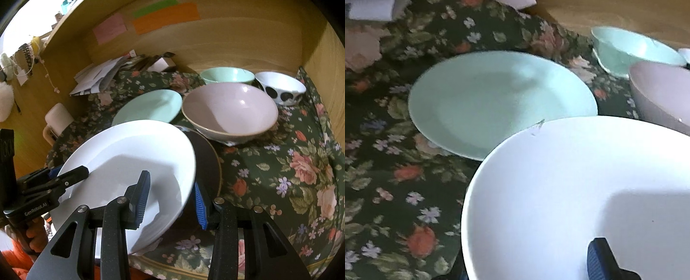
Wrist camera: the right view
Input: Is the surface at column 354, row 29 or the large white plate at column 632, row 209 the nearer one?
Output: large white plate at column 632, row 209
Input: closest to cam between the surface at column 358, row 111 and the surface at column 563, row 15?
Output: surface at column 358, row 111
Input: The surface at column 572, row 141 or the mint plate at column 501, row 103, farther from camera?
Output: mint plate at column 501, row 103
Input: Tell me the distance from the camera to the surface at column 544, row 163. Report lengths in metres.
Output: 0.158
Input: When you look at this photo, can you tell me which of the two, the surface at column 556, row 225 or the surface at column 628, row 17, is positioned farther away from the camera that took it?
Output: surface at column 628, row 17
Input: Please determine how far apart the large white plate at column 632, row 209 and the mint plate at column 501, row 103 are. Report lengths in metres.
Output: 0.190
